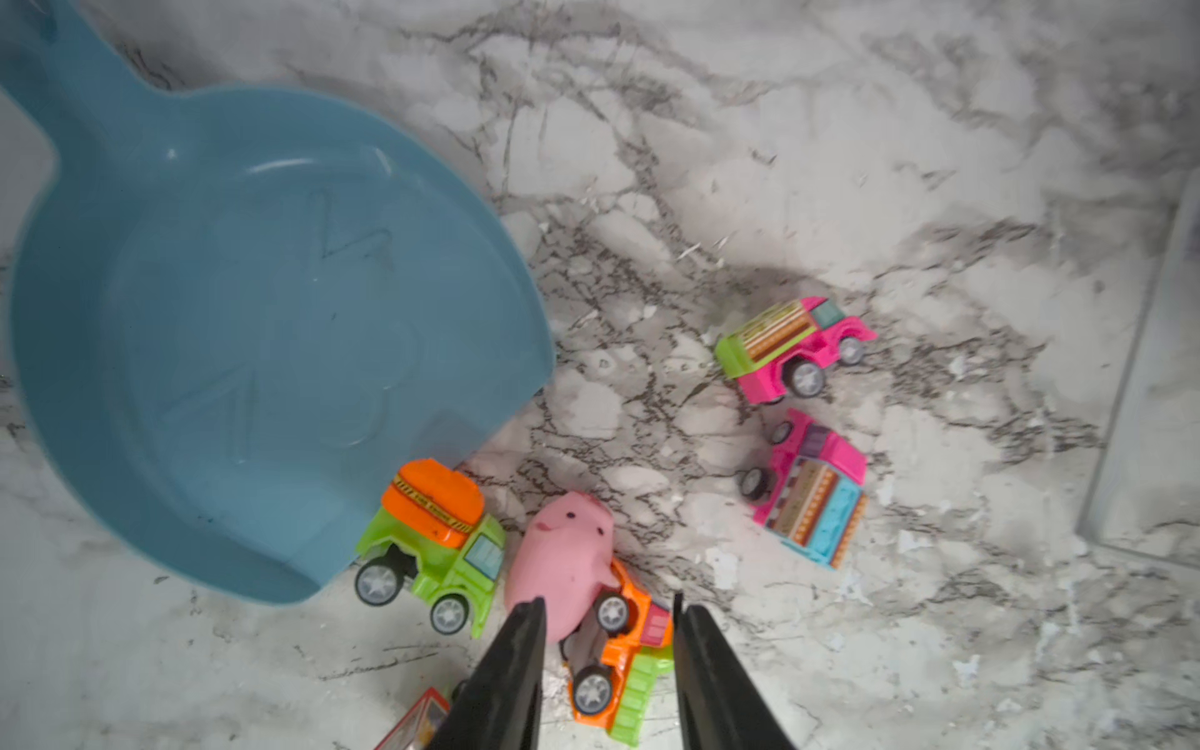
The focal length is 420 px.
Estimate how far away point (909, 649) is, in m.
0.18
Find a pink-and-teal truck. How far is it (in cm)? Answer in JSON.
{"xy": [777, 355], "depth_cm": 15.4}
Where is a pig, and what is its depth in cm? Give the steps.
Pixel: (560, 571)
Edge pixels: (527, 528), (595, 597)
Size in the image = √((595 - 527)² + (597 - 528)²) = 97 px
True size ≈ 3.1 cm
Depth = focal length × true size / size in the image = 420 × 3.1 / 97 = 13.4 cm
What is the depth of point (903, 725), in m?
0.18
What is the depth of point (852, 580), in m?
0.18
